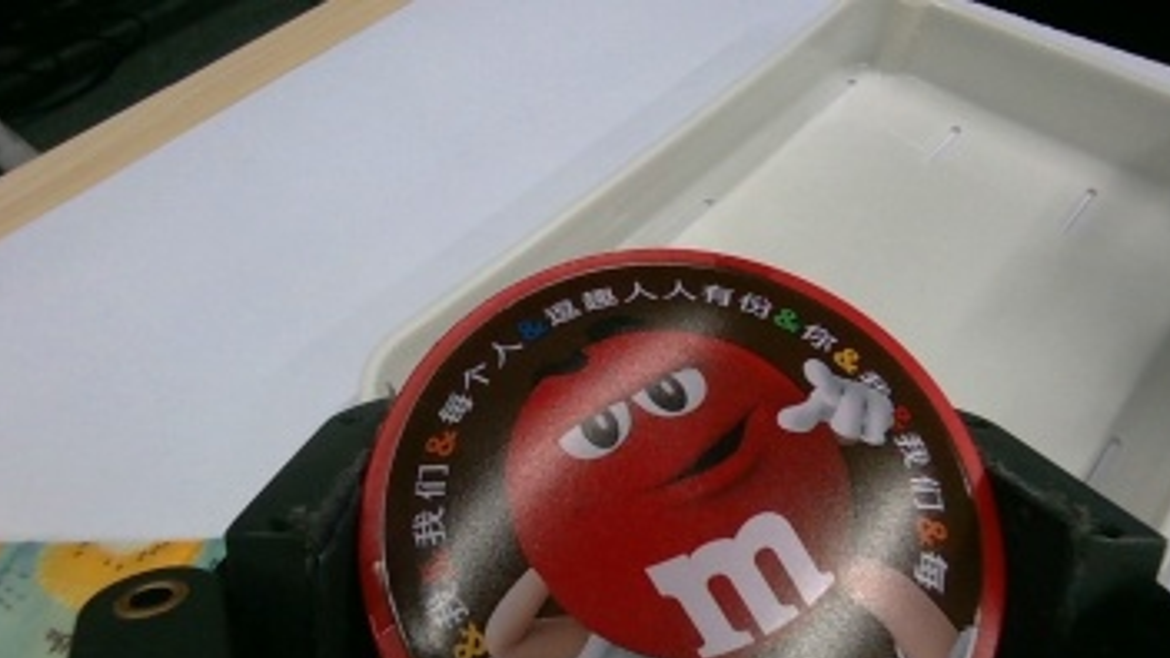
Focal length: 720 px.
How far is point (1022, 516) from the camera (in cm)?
7.6
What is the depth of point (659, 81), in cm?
36.2
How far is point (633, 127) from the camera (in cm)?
34.2
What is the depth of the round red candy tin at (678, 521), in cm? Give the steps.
True size ≈ 6.6 cm
Edges: (363, 521), (995, 521)
Size in the image = 995 − 363 = 632 px
Depth = focal length × true size ÷ size in the image = 720 × 6.6 ÷ 632 = 7.5 cm
